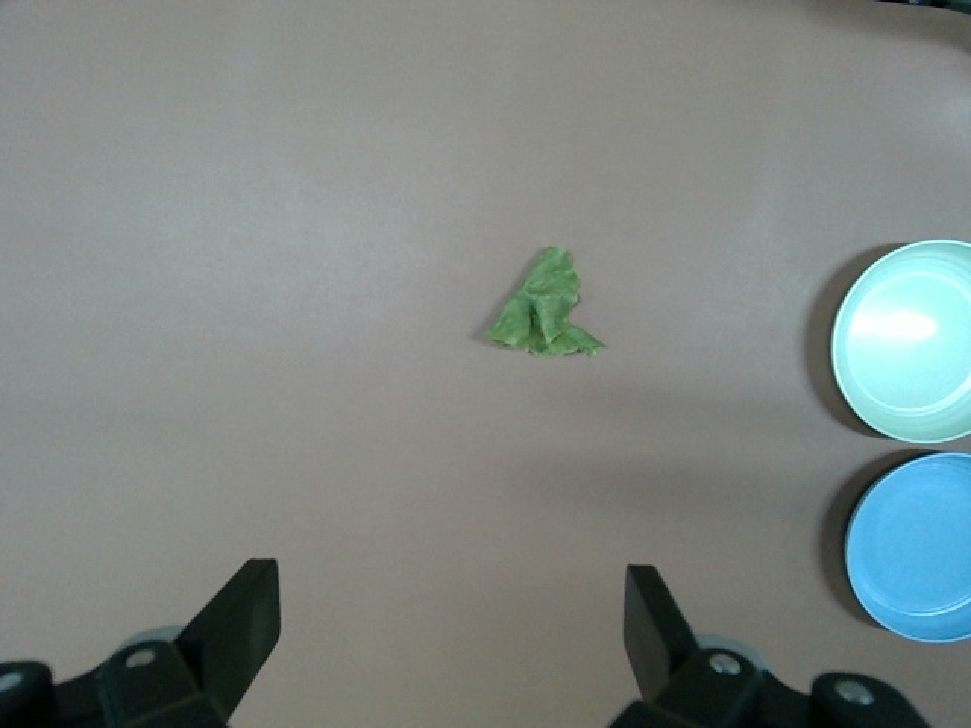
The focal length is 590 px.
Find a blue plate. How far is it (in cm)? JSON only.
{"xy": [915, 548], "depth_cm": 59.8}
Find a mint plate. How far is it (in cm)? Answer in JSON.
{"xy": [911, 343], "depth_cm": 57.5}
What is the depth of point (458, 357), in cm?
58.1
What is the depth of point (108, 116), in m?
0.555
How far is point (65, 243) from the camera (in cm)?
56.5
